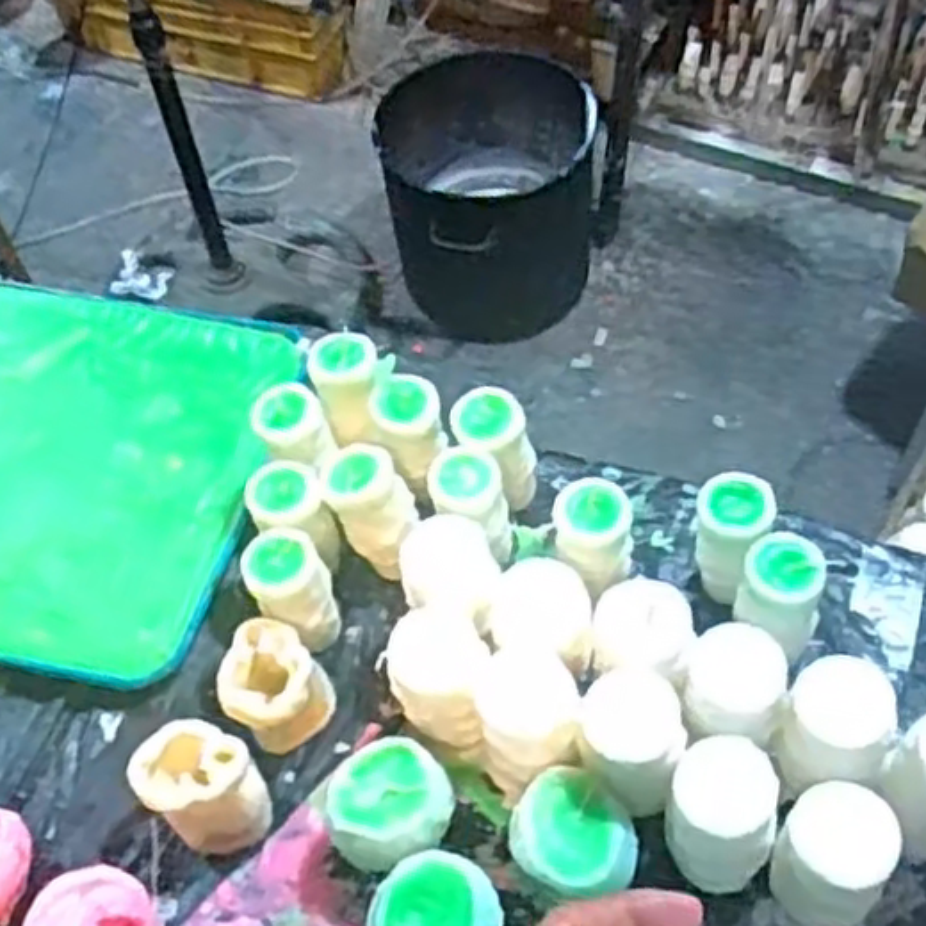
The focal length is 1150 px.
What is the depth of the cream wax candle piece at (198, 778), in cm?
74.0
